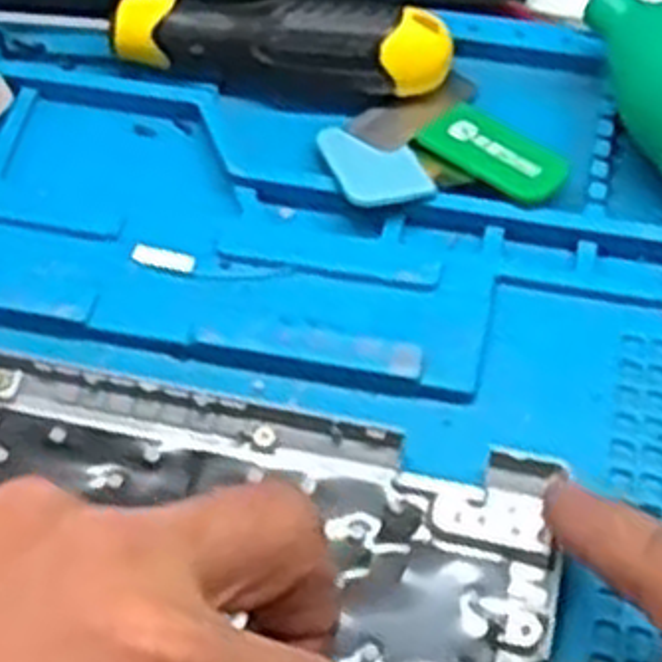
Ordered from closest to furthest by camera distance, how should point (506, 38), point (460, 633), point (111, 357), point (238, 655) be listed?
point (238, 655), point (460, 633), point (111, 357), point (506, 38)

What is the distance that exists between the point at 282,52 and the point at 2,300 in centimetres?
11.4

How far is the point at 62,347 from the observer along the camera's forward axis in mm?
407

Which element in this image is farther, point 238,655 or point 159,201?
point 159,201

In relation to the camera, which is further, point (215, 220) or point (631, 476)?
point (215, 220)

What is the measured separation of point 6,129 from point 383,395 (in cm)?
15.3

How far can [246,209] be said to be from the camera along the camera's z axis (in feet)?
1.418

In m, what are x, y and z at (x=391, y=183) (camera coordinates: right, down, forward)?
(0.018, -0.044, 0.421)

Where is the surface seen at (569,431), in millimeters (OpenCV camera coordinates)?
(64, 26, 392)

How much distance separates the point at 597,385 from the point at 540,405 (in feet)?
0.058

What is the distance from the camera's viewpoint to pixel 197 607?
10.96 inches

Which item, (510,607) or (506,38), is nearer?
(510,607)

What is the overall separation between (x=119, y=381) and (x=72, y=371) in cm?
1.4

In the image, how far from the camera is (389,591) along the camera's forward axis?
37.0cm

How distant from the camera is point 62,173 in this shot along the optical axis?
44.2 cm

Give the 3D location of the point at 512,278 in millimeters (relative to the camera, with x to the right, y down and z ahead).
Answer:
(52, -15, 414)

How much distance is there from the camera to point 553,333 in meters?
0.406

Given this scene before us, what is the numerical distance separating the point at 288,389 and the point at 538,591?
0.086 meters

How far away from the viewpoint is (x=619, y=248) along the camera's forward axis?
0.419 meters

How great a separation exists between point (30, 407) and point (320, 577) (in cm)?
11.5

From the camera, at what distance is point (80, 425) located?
1.297 ft

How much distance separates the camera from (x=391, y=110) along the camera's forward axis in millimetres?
449

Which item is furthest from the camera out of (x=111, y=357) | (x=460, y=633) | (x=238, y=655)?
(x=111, y=357)
